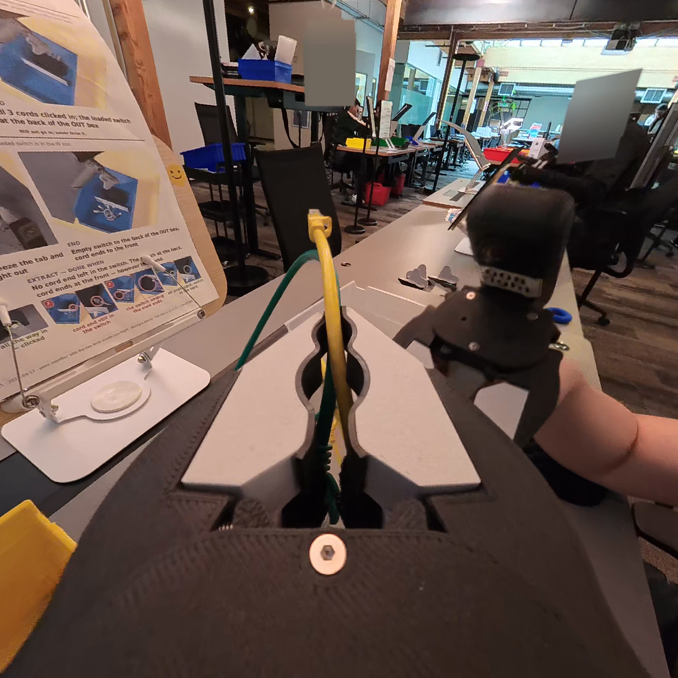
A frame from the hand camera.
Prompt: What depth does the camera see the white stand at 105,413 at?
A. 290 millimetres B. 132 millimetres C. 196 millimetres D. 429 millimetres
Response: D

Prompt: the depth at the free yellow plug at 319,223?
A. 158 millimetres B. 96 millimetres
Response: A

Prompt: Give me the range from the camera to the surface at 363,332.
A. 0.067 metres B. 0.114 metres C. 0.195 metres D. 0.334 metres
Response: B

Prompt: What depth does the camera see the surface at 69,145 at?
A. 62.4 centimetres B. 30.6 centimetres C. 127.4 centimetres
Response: B

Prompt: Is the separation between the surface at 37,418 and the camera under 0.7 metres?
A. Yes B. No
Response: A

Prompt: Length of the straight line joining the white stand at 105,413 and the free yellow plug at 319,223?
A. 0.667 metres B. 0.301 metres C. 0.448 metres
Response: C

